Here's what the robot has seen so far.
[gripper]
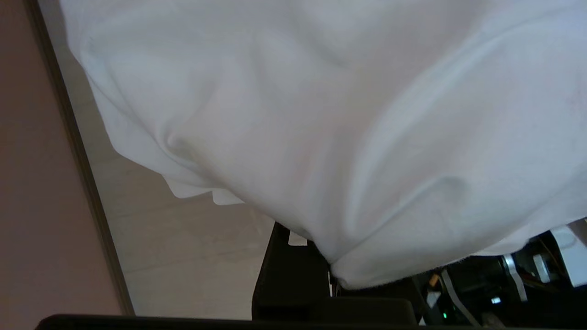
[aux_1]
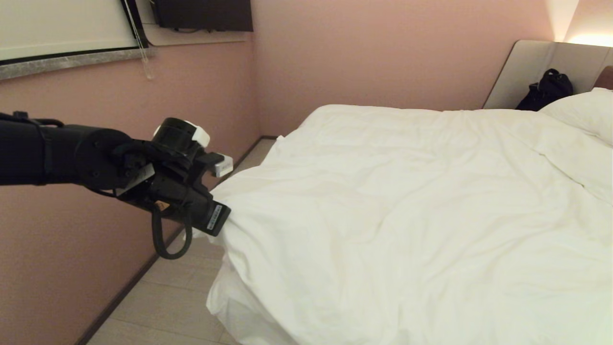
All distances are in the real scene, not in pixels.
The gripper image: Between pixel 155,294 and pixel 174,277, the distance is 106 mm.
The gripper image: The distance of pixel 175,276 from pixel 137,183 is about 356 mm.
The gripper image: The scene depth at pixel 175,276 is 1060 mm.
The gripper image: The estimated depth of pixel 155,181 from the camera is 1019 mm.
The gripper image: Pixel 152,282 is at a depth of 1074 mm.
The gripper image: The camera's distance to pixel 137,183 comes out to 1032 mm.
